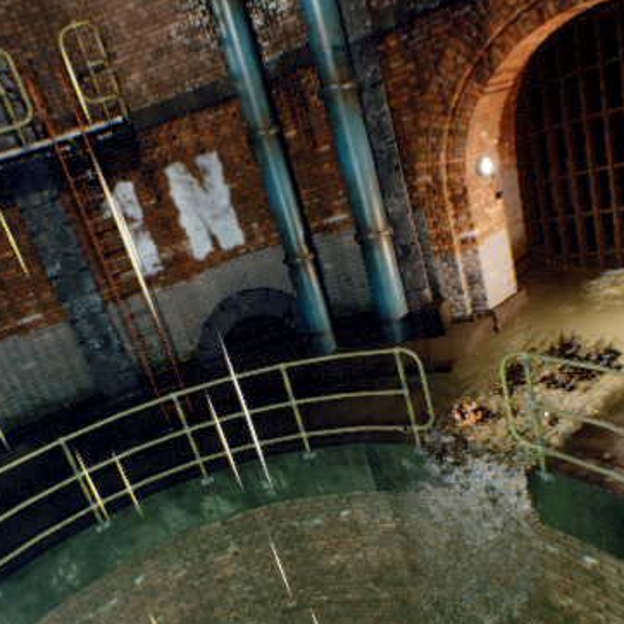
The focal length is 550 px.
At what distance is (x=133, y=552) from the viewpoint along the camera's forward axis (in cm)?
680

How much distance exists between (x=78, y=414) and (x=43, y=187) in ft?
12.8

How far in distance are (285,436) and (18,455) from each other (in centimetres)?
505

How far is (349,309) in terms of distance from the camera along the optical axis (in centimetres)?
996

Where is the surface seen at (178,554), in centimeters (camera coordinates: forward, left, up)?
(743, 193, -350)

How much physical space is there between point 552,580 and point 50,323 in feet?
27.7

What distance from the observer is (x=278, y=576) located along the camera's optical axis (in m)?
7.82

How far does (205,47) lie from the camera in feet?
30.1

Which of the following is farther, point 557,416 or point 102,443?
point 102,443

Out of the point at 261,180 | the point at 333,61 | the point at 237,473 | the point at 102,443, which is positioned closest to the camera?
the point at 237,473

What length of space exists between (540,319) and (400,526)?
4203 millimetres

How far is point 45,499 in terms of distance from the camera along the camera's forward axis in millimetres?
7651

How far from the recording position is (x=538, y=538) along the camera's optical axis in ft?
20.0

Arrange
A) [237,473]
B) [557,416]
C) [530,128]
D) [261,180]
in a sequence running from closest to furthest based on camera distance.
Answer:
1. [557,416]
2. [237,473]
3. [261,180]
4. [530,128]

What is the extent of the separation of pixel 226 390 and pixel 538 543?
215 inches

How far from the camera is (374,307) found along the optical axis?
32.3 feet

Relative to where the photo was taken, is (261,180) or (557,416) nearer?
(557,416)

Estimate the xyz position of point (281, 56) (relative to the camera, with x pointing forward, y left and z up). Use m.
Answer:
(8.94, 0.51, 3.80)

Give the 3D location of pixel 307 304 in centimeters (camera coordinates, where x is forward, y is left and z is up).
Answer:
(943, 11, 8)

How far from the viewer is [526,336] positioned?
8.79 metres

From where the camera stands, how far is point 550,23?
300 inches

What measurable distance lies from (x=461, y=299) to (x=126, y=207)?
5.80m

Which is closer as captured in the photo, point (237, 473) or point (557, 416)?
point (557, 416)
